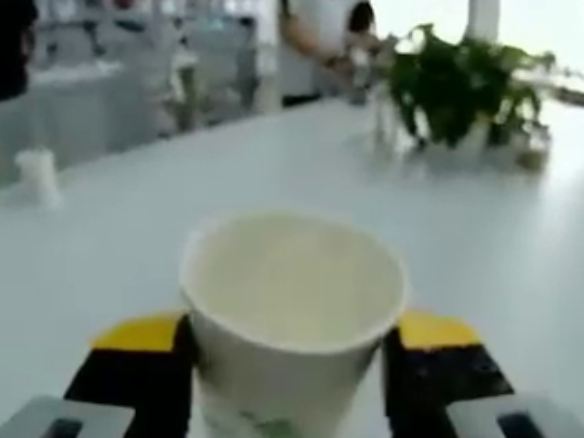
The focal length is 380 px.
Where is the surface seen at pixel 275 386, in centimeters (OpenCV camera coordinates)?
(-0.4, 4.3, 9.2)

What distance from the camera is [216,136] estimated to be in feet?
3.130

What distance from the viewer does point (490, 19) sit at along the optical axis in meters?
4.186

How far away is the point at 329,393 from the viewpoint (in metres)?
0.098

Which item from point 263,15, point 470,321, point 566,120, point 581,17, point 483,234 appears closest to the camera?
point 470,321

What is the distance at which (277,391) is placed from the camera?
0.306 ft

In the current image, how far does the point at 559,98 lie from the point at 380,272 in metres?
3.447

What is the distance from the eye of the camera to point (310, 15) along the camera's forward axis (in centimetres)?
130.6

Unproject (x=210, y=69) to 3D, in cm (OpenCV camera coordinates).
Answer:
(-57.4, -104.0, 251.8)

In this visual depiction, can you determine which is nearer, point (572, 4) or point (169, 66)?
point (169, 66)

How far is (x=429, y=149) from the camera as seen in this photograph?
0.874 meters

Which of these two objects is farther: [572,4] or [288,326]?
[572,4]

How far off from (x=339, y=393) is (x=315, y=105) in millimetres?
1261

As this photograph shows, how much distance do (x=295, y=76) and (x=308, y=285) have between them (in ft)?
4.617

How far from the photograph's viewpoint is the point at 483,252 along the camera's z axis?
49.2 centimetres

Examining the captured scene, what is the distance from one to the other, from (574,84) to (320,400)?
3.670 metres

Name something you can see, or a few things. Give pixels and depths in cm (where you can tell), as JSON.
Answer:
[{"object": "small cup", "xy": [38, 176], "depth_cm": 55.8}, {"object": "potted plant", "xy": [454, 89], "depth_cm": 65.7}, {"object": "paper cup", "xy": [292, 332]}]

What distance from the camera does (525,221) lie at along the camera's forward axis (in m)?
0.559
